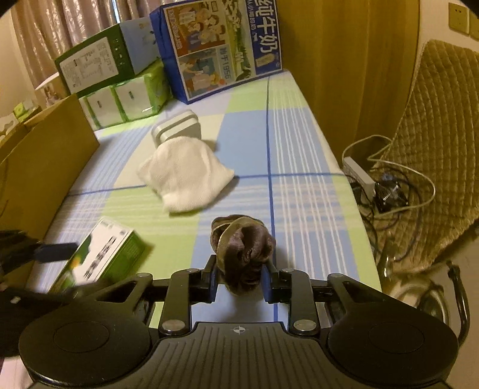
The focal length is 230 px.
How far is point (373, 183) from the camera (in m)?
0.53
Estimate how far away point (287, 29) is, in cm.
44.6
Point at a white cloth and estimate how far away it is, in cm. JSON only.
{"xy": [183, 171], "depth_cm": 23.0}
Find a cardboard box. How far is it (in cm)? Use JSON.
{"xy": [50, 159], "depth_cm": 25.8}
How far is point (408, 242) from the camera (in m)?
0.50
